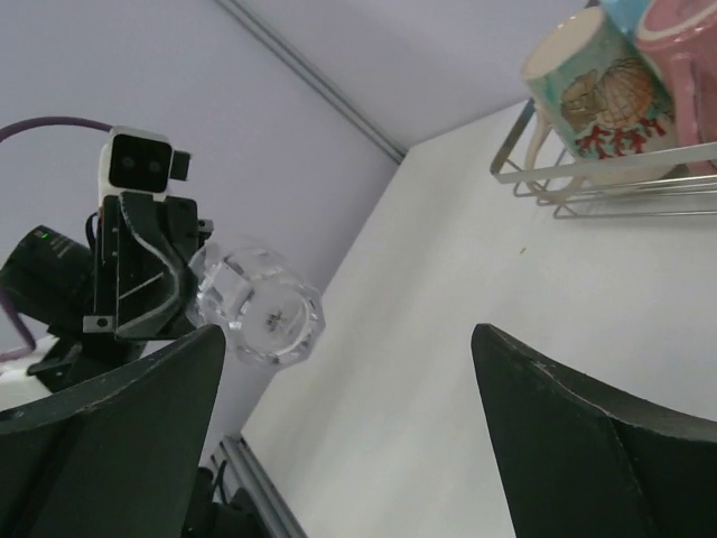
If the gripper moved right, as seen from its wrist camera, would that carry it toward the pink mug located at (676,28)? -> yes
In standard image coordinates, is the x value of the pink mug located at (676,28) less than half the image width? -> no
